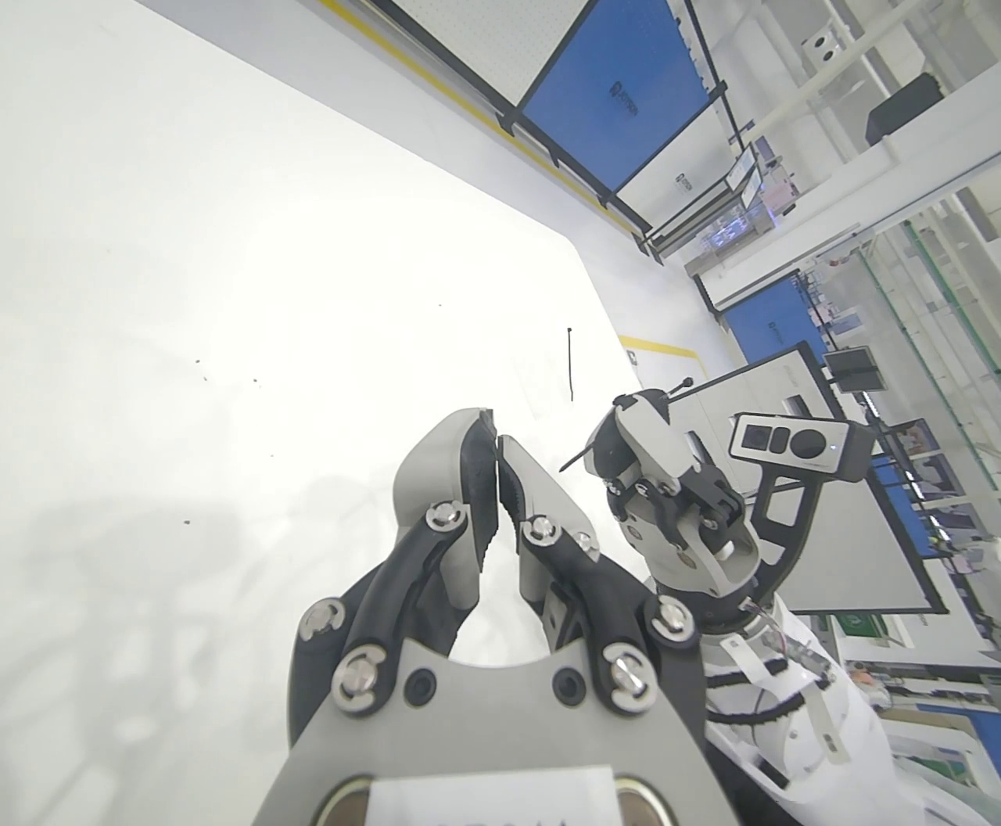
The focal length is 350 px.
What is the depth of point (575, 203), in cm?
235.6
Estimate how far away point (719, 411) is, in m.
1.008
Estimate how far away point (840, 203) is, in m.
2.726
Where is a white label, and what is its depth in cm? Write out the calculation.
Pixel: (547, 795)
Endpoints: (369, 796), (615, 796)
Apparent size = 615 - 369 = 246 px
True size ≈ 3.5 cm
Depth = focal length × true size / apparent size = 350 × 3.5 / 246 = 5.0 cm
